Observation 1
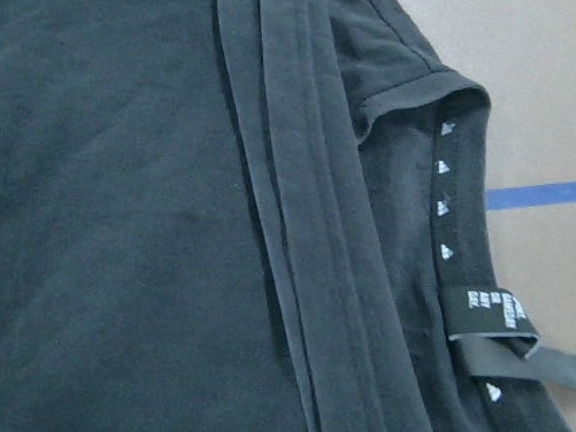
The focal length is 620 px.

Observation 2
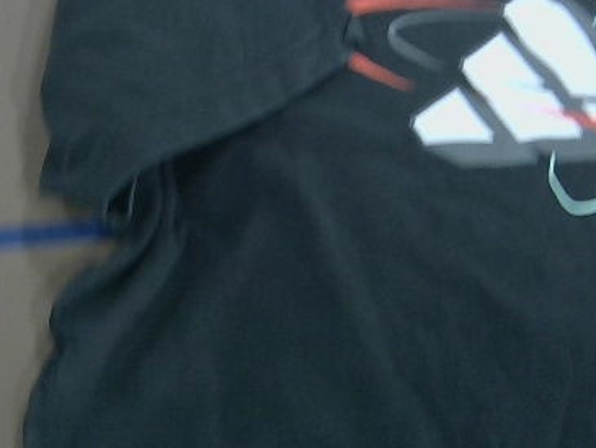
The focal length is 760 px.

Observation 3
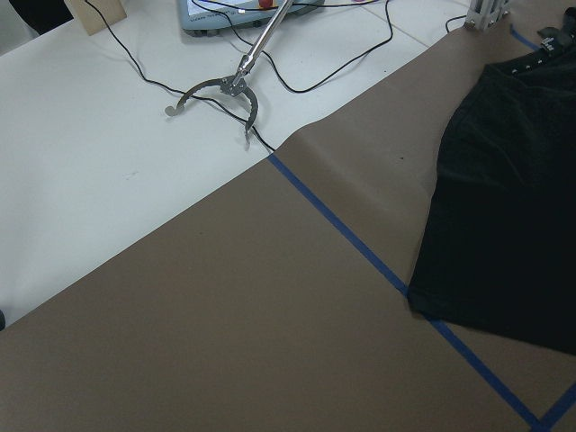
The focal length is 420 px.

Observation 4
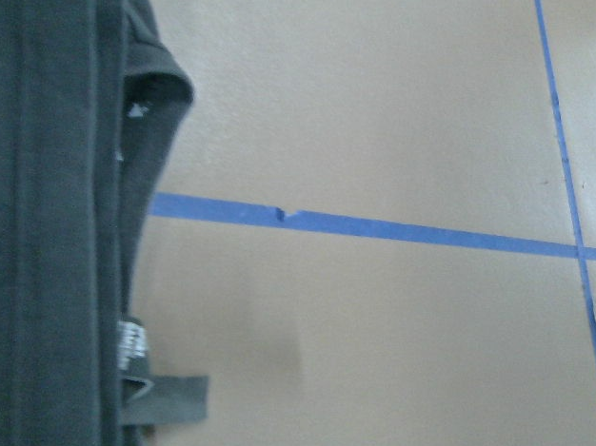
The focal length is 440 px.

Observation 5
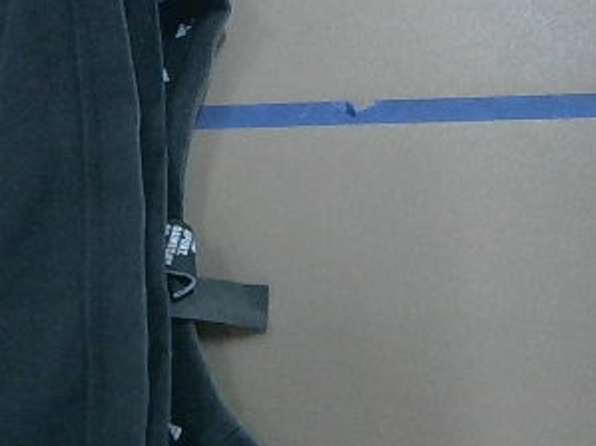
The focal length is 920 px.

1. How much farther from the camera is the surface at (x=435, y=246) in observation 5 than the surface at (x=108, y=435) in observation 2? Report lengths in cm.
7 cm
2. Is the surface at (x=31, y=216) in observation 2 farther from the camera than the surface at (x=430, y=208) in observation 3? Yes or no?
no
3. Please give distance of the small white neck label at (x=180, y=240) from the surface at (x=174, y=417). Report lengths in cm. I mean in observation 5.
6 cm
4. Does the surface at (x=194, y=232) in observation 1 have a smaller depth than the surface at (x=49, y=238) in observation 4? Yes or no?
no
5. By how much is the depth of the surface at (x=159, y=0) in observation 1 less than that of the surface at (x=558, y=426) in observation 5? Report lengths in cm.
6 cm
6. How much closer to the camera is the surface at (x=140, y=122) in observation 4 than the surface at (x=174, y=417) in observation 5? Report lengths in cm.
16 cm
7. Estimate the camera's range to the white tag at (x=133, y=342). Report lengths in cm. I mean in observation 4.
16 cm
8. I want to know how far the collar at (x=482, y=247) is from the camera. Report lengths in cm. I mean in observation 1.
23 cm
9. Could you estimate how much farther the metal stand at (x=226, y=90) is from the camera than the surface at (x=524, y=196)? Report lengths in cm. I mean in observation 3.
26 cm
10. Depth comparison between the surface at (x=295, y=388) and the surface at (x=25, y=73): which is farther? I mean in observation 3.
the surface at (x=25, y=73)
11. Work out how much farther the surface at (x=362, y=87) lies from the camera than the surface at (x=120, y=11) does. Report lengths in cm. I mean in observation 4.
8 cm
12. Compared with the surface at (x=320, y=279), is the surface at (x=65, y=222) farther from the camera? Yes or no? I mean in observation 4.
no
